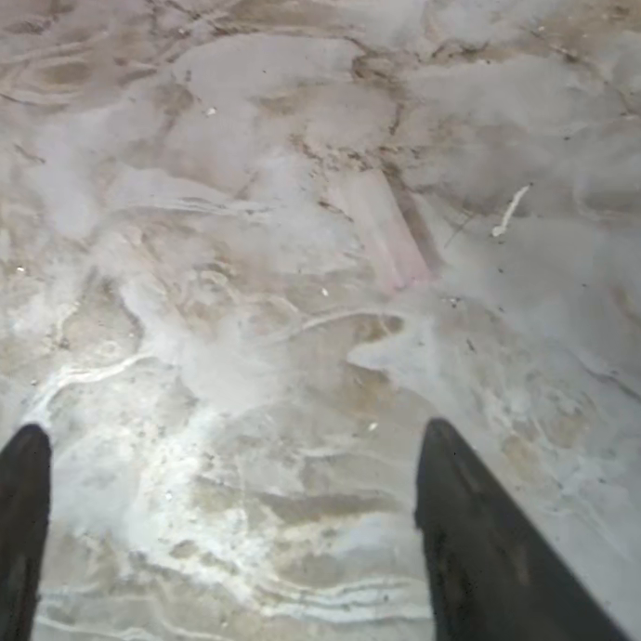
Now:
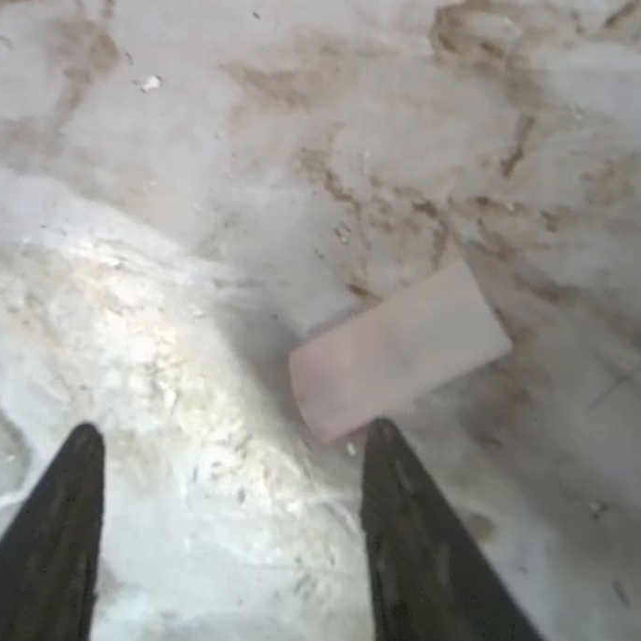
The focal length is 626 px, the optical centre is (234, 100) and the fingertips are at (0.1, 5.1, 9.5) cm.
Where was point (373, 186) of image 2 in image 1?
[328, 148]
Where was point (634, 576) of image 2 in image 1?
[476, 335]
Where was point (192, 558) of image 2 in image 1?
[239, 375]
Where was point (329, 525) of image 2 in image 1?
[315, 339]
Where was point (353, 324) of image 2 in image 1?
[321, 222]
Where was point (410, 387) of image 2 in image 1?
[353, 251]
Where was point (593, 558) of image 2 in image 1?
[455, 329]
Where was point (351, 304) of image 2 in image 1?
[319, 211]
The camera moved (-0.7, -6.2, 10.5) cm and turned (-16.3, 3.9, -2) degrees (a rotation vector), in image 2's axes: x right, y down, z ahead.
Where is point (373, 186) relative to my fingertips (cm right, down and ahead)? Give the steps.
Same point in image 1: (328, 148)
Lens distortion: small
Corrected for the turn = (328, 148) rotated by (16.3, -3.9, 2) degrees = (287, -29)
Shift in y = -29 - 186 = -215 px
Pixels from centre = -29 - 100 = -129 px
Depth = (focal length × move down - pixels from centre × move ahead) / shift = (626 × (-6.2) - (-129) × 10.5) / (-215) = (-3881.2 - (-1354.5)) / (-215) = -2526.7 / (-215) = 11.8 cm
Right of the camera = (x - centre x) × depth / focal length = (373 - 234) × 11.8 / 626 = 2.6 cm
Down from the camera = (y - centre y) × depth / focal length = (186 - 100) × 11.8 / 626 = 1.6 cm
Offset = (right, down, depth) - fingertips = (2.6, 1.6, 11.8) - (0.1, 5.1, 9.5) = (2.5, -3.5, 2.3) cm
Would the fingertips close on that exact spot? no
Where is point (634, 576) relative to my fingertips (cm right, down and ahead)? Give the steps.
Same point in image 1: (476, 335)
Lens distortion: small
Corrected for the turn = (476, 335) rotated by (16.3, -3.9, 2) degrees = (410, 151)
Shift in y = 151 - 576 = -425 px
Pixels from centre = 151 - 100 = 51 px
Depth = (focal length × move down - pixels from centre × move ahead) / shift = (626 × (-6.2) - 51 × 10.5) / (-425) = (-3881.2 - 535.5) / (-425) = -4416.7 / (-425) = 10.4 cm
Right of the camera ≈ 6.7 cm
Down from the camera ≈ 7.4 cm
Offset = (right, down, depth) - fingertips = (6.7, 7.4, 10.4) - (0.1, 5.1, 9.5) = (6.6, 2.3, 0.9) cm
Would the fingertips close on that exact spot? no
